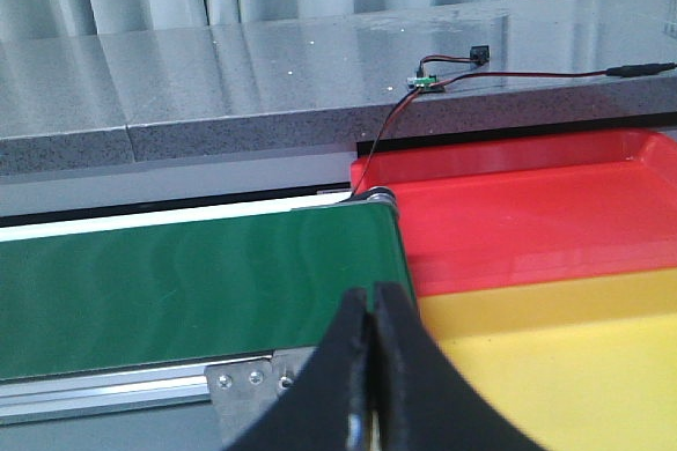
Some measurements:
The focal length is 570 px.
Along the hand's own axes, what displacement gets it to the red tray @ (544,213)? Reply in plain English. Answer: Move 0.158 m right, 0.147 m down and 0.384 m forward.
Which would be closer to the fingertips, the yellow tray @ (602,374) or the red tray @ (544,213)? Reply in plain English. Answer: Nearer: the yellow tray
